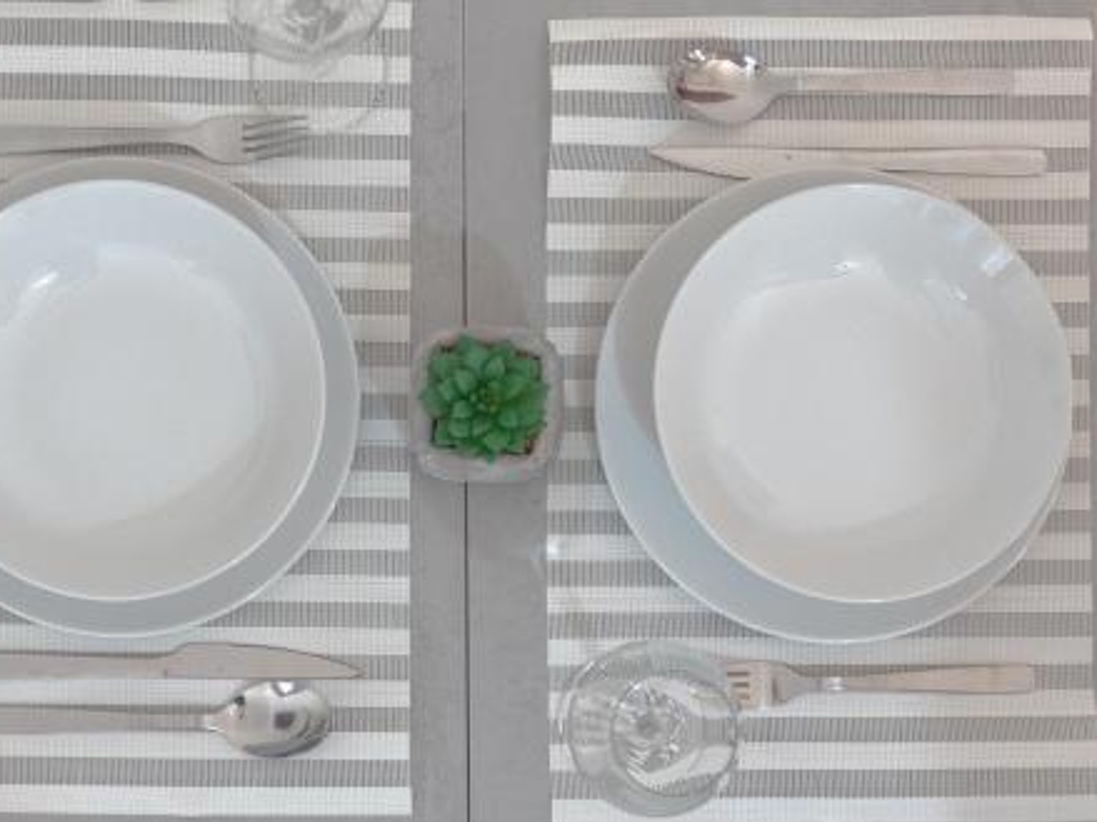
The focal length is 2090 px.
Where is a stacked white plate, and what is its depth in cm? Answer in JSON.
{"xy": [835, 403], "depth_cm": 116.8}
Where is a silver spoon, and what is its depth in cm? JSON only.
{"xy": [233, 720], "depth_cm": 117.2}
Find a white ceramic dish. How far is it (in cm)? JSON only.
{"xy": [198, 590], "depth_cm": 115.7}
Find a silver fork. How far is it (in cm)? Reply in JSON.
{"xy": [186, 136], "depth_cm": 118.4}
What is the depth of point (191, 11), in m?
1.197
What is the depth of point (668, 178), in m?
1.196
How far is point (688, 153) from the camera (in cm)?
119.1
